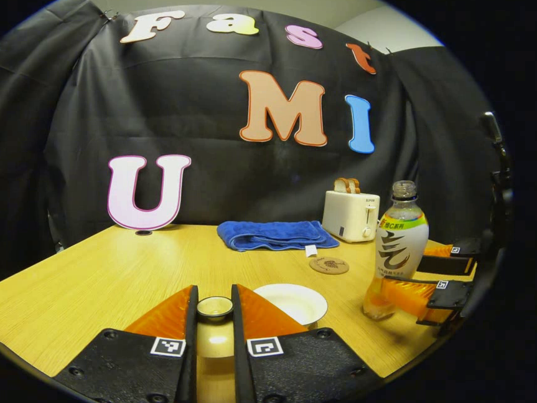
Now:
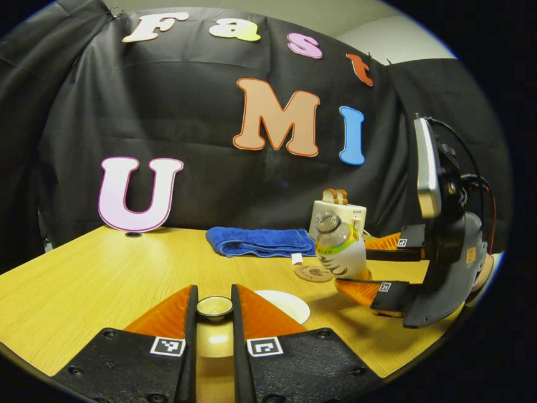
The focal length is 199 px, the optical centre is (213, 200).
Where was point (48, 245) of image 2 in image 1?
[60, 248]
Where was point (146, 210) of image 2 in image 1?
[156, 207]
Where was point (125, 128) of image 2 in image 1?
[130, 127]
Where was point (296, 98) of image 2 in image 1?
[300, 89]
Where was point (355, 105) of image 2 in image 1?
[360, 93]
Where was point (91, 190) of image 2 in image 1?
[99, 191]
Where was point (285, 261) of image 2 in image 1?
[299, 254]
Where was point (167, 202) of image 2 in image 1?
[176, 199]
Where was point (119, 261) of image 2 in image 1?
[128, 259]
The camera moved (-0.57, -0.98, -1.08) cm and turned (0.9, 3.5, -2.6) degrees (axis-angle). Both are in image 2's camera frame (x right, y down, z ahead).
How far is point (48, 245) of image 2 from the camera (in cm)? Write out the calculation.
In image 1: (60, 248)
Lens distortion: too large to triangulate
Depth ≈ 56.9 cm
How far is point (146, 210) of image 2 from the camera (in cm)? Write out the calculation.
In image 1: (156, 207)
Lens distortion: small
Without the rotation = (156, 207) rotated by (-0.9, -3.5, 2.6) degrees = (142, 207)
Disparity in x = 142 − 146 = -4 px, too small to triangulate
Depth ≈ 64.9 cm
